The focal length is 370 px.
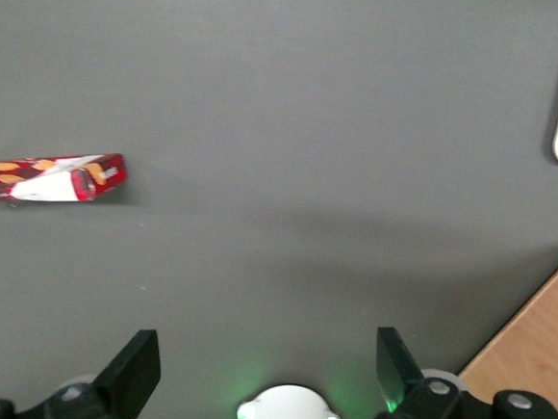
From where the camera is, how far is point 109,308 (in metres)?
0.64

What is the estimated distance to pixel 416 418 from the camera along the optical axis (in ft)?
0.28

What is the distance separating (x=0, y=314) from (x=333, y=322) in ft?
1.86

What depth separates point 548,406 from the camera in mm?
91

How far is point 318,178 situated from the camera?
1.821ft

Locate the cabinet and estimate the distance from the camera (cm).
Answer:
(549,333), 52.1 cm

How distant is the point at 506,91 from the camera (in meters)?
0.50

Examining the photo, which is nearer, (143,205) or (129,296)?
(143,205)

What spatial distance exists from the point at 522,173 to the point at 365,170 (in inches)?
9.18

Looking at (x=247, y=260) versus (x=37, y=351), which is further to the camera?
(x=37, y=351)

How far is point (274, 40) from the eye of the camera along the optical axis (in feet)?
1.65

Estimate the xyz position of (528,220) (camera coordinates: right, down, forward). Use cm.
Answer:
(38.3, 1.6, 55.5)

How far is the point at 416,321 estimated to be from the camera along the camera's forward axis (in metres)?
0.62

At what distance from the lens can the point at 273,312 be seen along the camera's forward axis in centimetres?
62.6

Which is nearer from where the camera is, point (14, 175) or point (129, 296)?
point (14, 175)

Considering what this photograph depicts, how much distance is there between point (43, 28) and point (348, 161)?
0.46 meters

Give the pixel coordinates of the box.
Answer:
[54,177]

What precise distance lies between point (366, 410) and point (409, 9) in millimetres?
662

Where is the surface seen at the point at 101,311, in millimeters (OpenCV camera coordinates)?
(-301, 173, 641)
